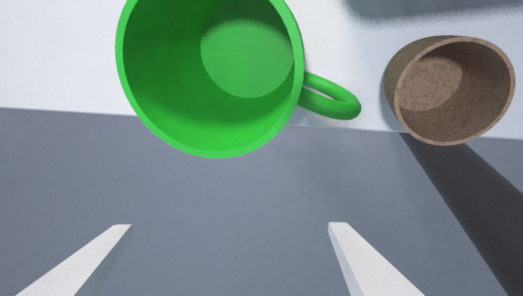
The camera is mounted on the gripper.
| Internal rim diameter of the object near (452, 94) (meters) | 0.06 |
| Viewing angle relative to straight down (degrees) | 25 |
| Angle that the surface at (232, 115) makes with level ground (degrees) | 85 |
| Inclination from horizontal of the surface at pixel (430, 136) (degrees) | 89 |
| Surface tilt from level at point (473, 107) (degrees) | 87 |
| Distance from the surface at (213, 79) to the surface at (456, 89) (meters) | 0.18 |
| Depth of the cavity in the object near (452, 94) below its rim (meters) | 0.05 |
